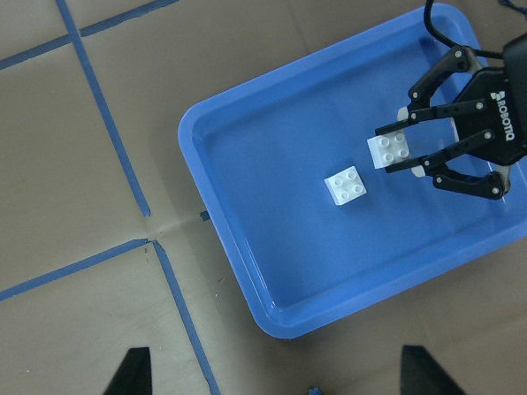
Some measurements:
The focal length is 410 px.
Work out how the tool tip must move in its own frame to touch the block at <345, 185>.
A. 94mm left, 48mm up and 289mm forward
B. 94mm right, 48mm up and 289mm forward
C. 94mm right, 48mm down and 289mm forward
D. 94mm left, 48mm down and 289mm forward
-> B. 94mm right, 48mm up and 289mm forward
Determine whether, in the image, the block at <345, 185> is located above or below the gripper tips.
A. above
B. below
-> A. above
